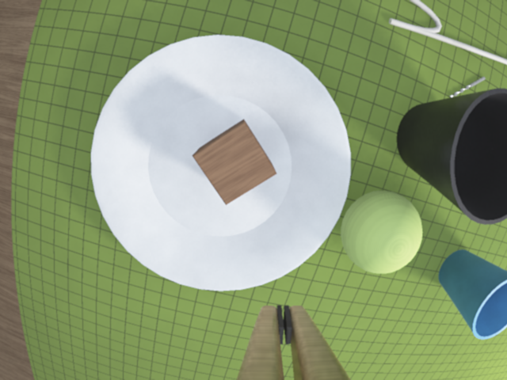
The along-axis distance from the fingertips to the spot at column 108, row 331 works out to 148 millimetres.
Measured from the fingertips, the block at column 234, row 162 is 115 millimetres away.
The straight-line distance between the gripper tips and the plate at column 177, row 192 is 163 millimetres.
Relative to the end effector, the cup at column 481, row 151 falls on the right.
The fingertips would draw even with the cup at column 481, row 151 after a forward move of 119 millimetres.
